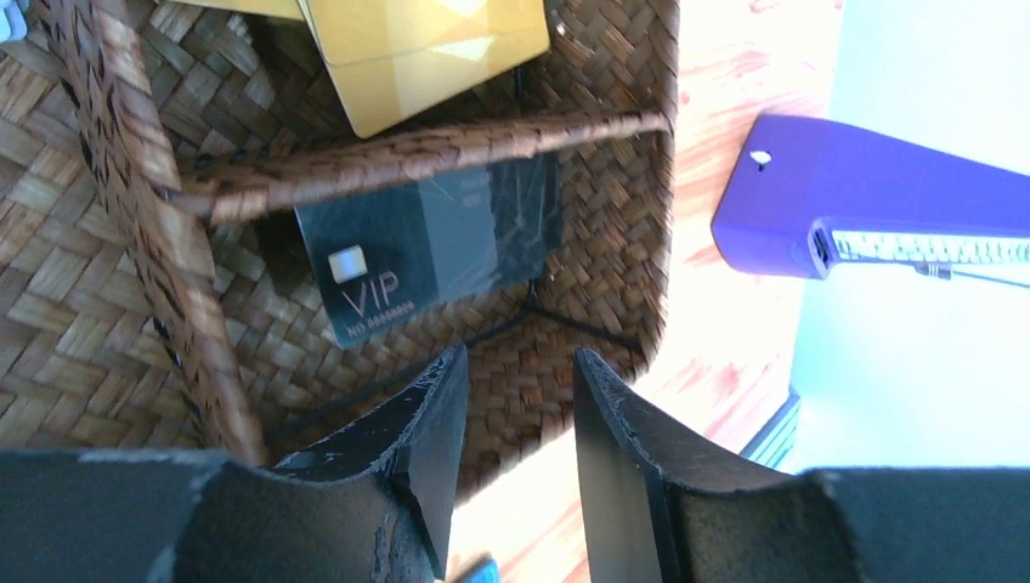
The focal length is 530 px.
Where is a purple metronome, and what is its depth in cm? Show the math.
Location: (842, 194)
Edge pixels: (869, 262), (879, 133)
Size in pixels = √((879 - 869)² + (262 - 133)²) = 129 px
Physical size ≈ 8.7 cm
Depth = focal length × physical size / size in pixels = 530 × 8.7 / 129 = 35.7 cm
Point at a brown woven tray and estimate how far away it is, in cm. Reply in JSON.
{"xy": [180, 81], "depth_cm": 14.3}
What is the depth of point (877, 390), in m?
0.606
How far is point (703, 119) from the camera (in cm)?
34.5
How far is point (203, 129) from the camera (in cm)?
14.9
